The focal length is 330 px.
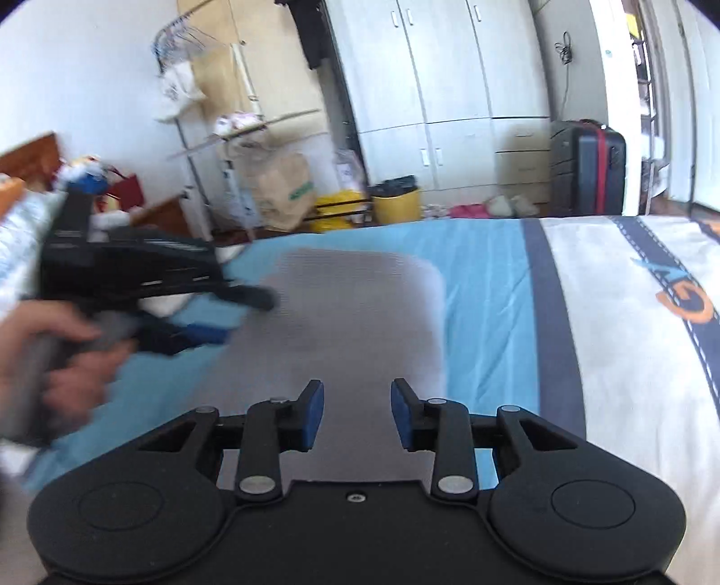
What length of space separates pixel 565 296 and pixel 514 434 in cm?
27.9

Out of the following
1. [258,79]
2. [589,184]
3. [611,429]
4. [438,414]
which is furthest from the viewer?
[258,79]

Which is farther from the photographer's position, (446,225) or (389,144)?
(389,144)

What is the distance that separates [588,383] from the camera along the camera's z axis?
199 mm

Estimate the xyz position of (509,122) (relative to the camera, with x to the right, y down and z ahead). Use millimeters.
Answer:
(822, -1002, 1459)

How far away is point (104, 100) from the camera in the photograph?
1.068 meters

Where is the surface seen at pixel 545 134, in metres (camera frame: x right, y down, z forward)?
(1.046, -0.968, 1.452)

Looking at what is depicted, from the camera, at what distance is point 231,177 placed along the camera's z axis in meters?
1.581

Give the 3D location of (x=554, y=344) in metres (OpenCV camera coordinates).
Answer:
(0.164, 0.028, 0.242)

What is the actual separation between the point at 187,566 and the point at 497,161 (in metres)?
1.949

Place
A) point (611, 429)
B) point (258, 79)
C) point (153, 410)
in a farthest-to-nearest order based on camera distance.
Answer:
1. point (258, 79)
2. point (153, 410)
3. point (611, 429)

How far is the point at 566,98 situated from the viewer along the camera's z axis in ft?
3.746

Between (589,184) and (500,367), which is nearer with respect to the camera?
(500,367)

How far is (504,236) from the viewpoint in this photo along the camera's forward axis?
43.0 cm

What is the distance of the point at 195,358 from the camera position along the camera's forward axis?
0.350 m

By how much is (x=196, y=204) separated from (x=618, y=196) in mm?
1687

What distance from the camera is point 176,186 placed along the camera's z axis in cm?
165.6

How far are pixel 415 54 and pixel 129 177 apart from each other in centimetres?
153.3

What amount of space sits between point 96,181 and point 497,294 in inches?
55.18

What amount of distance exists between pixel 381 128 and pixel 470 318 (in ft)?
5.319

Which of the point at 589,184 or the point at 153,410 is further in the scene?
the point at 589,184

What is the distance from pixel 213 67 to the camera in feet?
5.210

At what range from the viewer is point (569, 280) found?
0.310 m
